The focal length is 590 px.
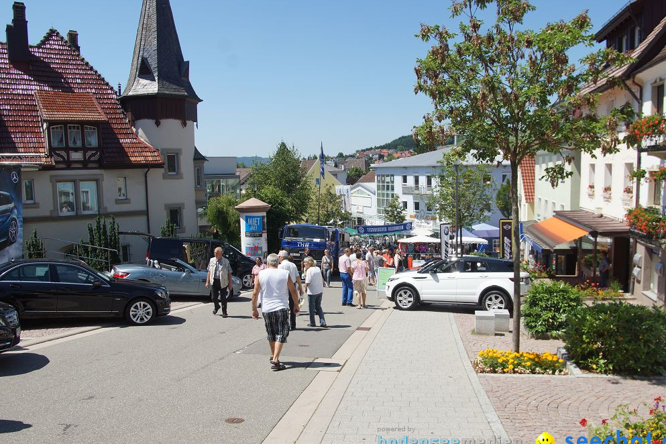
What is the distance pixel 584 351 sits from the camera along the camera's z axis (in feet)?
28.6

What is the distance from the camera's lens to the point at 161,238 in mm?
20685

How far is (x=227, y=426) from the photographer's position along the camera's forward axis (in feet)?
21.3

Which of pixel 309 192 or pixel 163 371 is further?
pixel 309 192

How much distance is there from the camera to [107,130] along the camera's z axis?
95.6 ft

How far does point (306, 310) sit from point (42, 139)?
17.7 metres

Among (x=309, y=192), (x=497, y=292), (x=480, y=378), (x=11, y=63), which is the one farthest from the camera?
(x=309, y=192)

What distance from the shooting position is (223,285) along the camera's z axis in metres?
14.3

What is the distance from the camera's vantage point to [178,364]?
30.7ft

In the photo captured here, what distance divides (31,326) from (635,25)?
67.8ft

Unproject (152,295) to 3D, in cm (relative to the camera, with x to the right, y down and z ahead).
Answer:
(-402, 164, 1304)

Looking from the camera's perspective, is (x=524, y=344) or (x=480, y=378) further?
(x=524, y=344)

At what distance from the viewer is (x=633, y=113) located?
9513mm

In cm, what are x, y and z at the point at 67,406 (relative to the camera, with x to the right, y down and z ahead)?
(-323, 224, 713)

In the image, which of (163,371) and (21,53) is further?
(21,53)

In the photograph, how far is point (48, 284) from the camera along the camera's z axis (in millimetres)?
12228

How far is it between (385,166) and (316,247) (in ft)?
160

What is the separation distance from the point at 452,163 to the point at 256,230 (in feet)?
55.5

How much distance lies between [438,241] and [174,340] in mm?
24374

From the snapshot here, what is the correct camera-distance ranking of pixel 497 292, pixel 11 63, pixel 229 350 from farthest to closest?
1. pixel 11 63
2. pixel 497 292
3. pixel 229 350

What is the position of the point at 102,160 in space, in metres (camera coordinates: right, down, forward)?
(-11.11, -2.96, 28.13)

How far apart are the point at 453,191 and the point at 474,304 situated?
27763 mm

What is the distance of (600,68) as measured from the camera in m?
9.57
